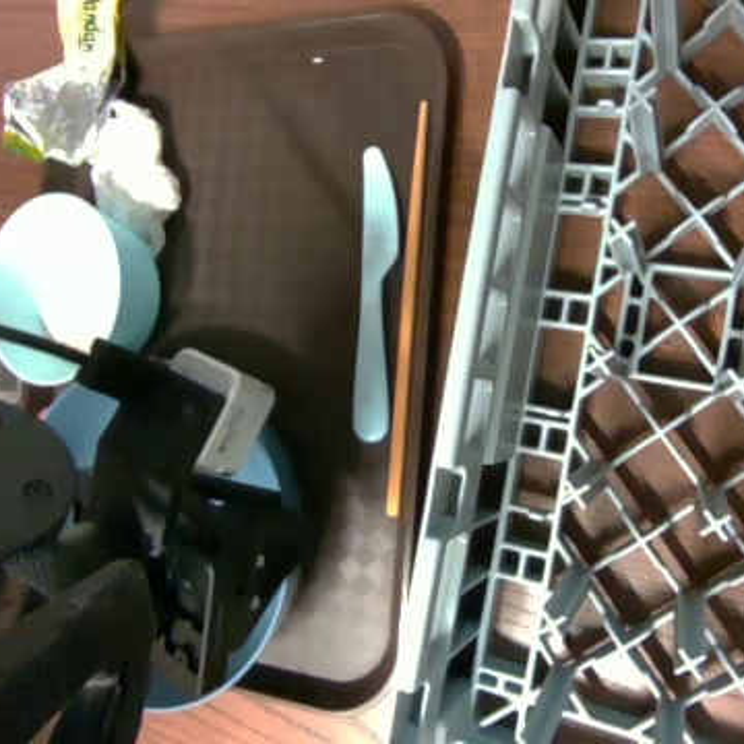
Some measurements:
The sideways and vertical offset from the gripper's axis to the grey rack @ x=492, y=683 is 1.8 centimetres to the right and 22.7 centimetres down.
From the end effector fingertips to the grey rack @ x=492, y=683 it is 29.1 centimetres.
